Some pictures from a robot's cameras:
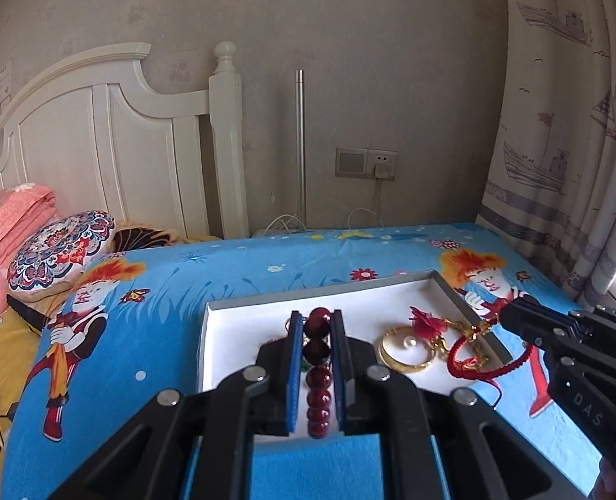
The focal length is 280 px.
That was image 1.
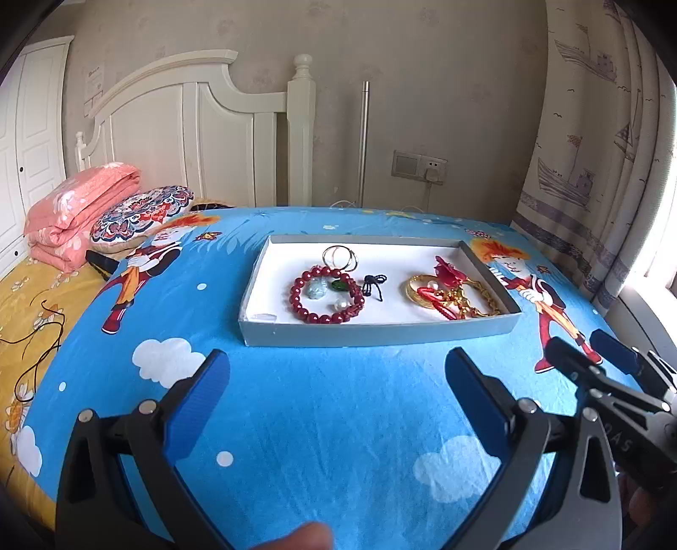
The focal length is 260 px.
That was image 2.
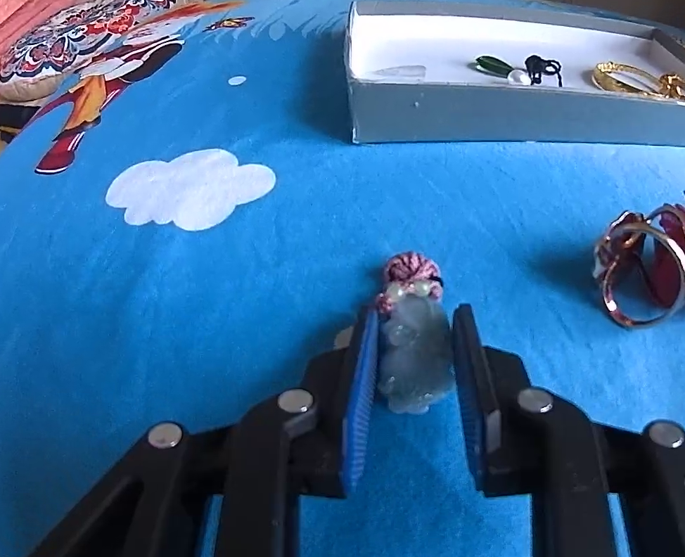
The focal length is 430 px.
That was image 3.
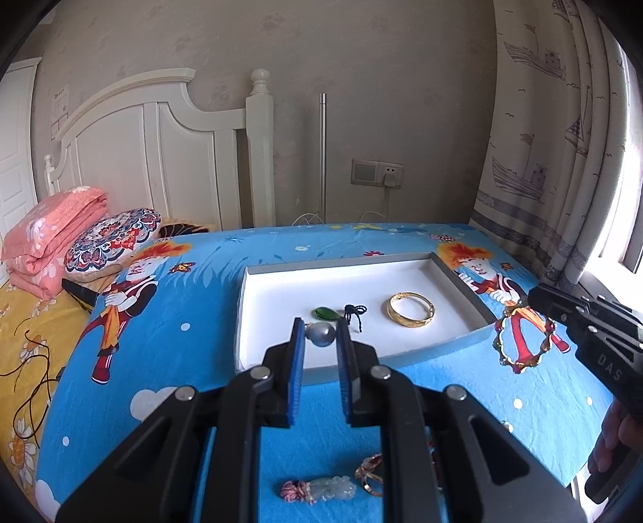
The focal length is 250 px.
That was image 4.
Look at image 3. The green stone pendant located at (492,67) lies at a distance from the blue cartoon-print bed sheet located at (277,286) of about 0.21 metres.
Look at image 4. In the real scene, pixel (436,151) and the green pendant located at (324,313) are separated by 0.75 metres, point to point.
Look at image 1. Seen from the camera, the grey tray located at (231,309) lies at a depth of 0.31 metres.
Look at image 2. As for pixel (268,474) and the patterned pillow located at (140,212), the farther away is the patterned pillow located at (140,212).
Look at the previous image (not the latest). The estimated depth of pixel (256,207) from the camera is 0.18 metres.
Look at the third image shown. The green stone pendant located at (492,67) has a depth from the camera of 0.25 metres.
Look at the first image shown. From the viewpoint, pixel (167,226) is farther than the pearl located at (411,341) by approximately 0.57 metres.
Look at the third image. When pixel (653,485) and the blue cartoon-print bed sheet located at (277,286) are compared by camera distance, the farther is the blue cartoon-print bed sheet located at (277,286).
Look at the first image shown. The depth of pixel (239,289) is 0.37 metres.
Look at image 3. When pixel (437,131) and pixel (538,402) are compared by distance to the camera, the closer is pixel (538,402).
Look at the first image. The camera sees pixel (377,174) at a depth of 0.79 metres.
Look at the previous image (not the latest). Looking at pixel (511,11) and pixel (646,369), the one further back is pixel (511,11).
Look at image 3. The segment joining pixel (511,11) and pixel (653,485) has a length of 0.36 metres.
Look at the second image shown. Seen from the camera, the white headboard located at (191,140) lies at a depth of 0.78 metres.
